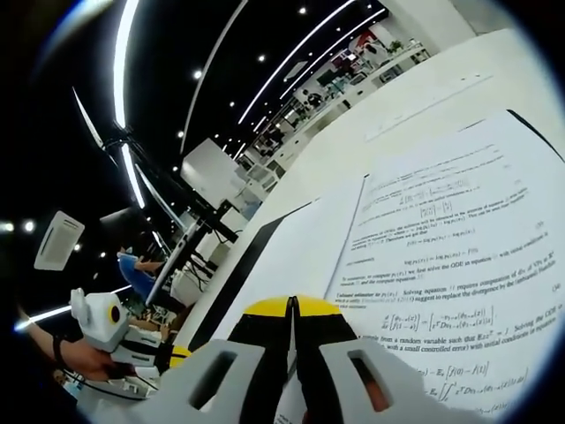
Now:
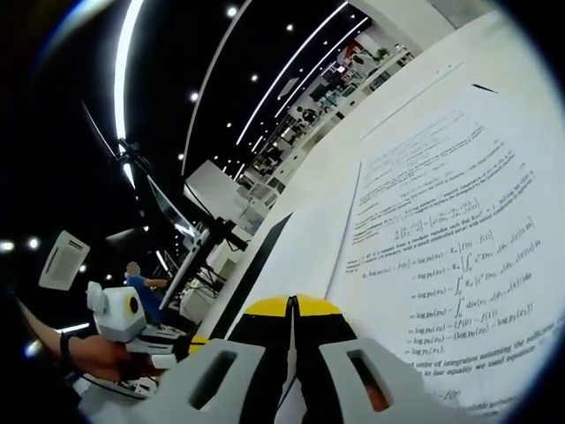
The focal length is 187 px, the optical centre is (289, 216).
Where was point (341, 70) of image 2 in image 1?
[351, 57]
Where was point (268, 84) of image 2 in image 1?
[275, 66]
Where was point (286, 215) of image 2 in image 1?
[278, 217]
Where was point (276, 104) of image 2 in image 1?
[282, 86]
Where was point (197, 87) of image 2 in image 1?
[201, 63]
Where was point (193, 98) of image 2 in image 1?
[197, 76]
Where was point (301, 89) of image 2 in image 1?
[309, 73]
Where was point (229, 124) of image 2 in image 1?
[232, 104]
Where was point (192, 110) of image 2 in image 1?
[194, 88]
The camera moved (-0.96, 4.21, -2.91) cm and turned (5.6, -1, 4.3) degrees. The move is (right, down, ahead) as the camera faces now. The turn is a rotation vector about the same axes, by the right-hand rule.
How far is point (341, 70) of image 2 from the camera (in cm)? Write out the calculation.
In image 1: (351, 57)
Lens distortion: too large to triangulate
Estimated depth ≈ 356.3 cm
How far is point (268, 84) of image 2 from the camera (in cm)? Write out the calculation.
In image 1: (275, 66)
Lens distortion: too large to triangulate
Estimated depth ≈ 412.8 cm
